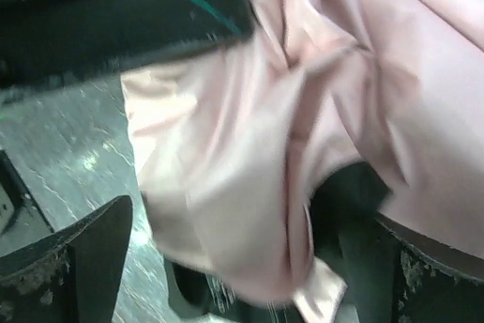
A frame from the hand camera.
Hey, is the pink fabric at x=389, y=56 within 0.1 m of your fingertips right now? (yes/no)
Yes
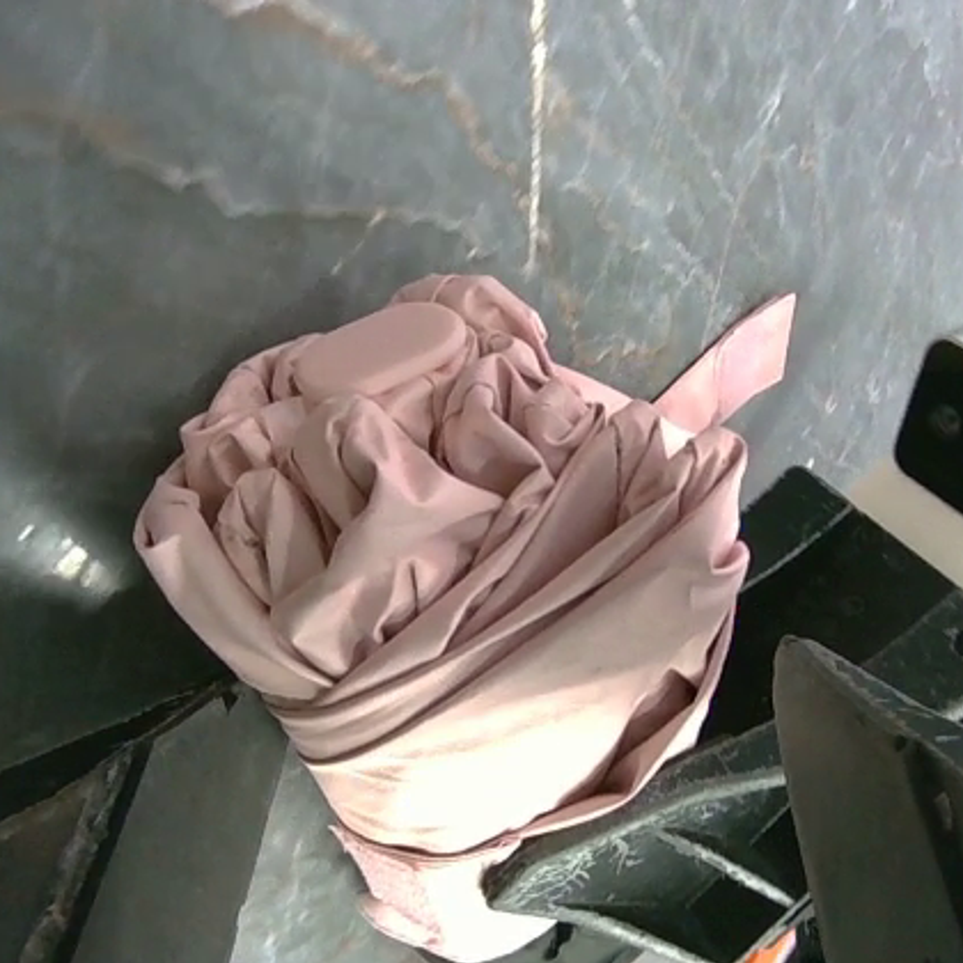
Hey, is the pink fabric at x=462, y=556 within 0.03 m of your fingertips right now? (yes/no)
No
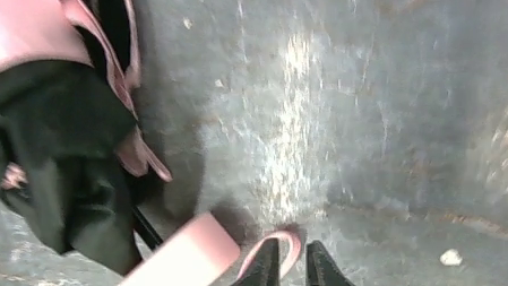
Hey, is the umbrella at x=37, y=122 within 0.05 m of your fingertips right now? (yes/no)
No
